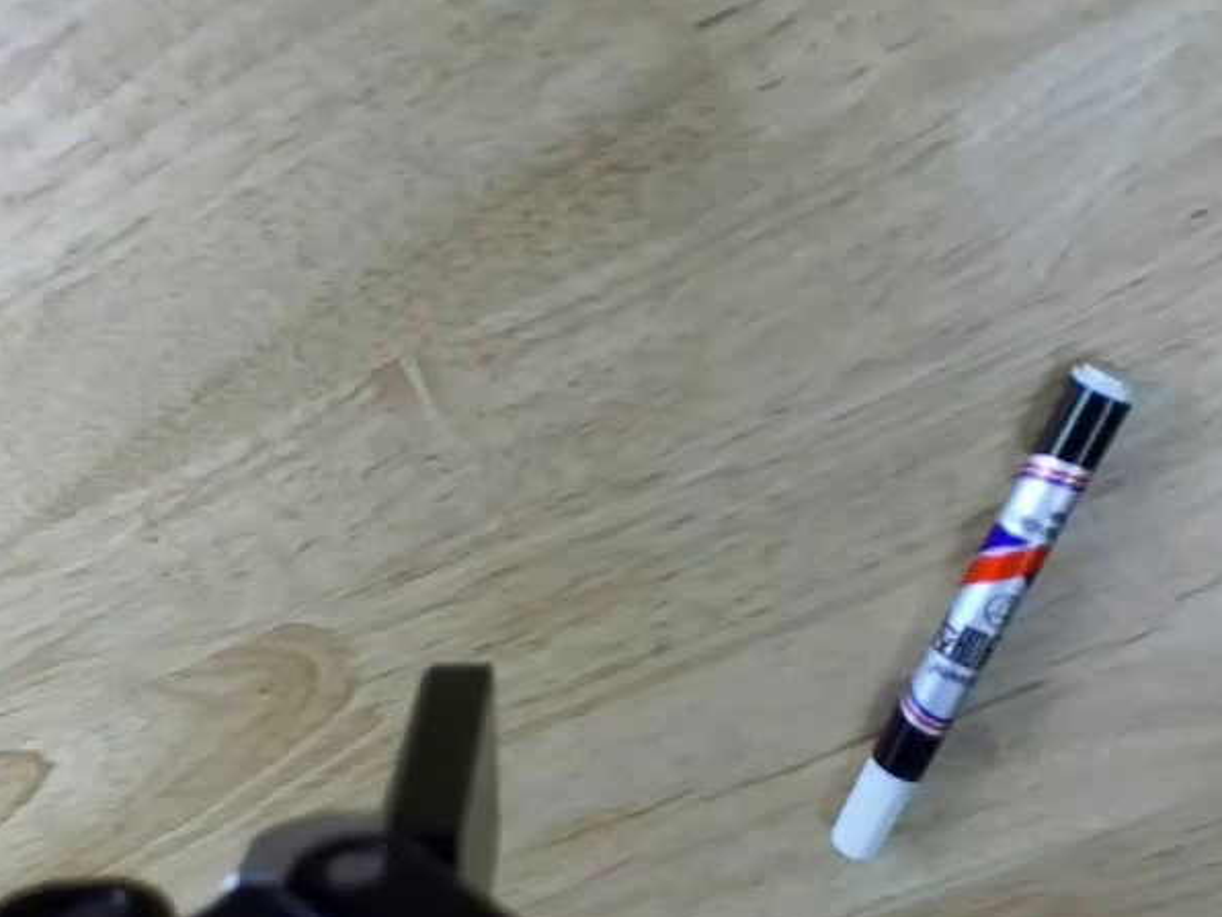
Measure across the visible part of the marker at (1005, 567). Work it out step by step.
True size ≈ 14.6 cm
Endpoints: (852, 858), (1108, 374)
Size in the image = √((1108 - 852)² + (858 - 374)²) = 548 px
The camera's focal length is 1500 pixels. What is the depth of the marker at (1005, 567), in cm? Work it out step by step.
Distance from the camera = focal length × true size / size in the image = 1500 × 14.6 / 548 = 40.0 cm
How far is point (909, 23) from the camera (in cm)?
34.1
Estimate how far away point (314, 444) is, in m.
0.386
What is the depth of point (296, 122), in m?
0.357
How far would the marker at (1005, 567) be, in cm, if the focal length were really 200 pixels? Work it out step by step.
Distance from the camera = focal length × true size / size in the image = 200 × 14.6 / 548 = 5.3 cm
